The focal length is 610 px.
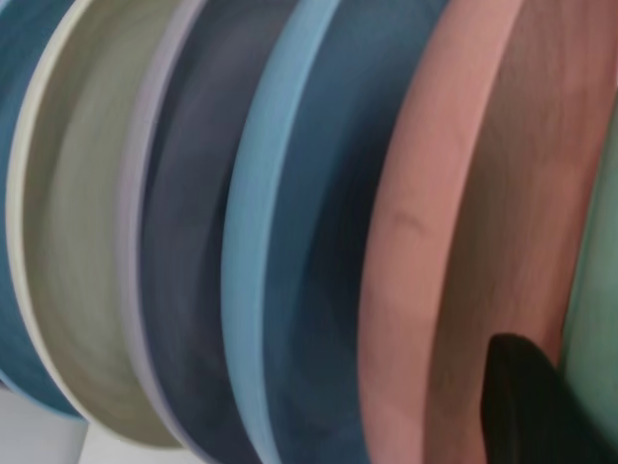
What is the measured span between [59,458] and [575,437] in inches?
15.19

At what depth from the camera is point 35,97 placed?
15.7 cm

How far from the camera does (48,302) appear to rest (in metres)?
0.174

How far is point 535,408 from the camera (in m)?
0.095

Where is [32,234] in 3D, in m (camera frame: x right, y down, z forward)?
(-0.074, 0.001, 0.165)

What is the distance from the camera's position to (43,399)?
0.695ft

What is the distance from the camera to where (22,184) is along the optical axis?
159mm

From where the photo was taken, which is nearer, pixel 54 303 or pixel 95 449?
pixel 54 303

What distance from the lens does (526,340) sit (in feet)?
0.397

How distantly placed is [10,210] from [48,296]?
0.028m

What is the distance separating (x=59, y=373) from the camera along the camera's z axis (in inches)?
6.97

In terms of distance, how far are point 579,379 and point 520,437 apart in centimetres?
2.7

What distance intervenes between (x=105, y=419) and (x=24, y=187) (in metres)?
0.078

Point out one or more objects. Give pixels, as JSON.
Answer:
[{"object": "green plate", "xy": [603, 324]}, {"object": "salmon-pink plate", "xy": [469, 243]}]

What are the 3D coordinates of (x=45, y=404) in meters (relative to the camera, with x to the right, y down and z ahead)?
(-0.091, 0.060, 0.213)

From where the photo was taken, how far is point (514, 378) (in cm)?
10.6
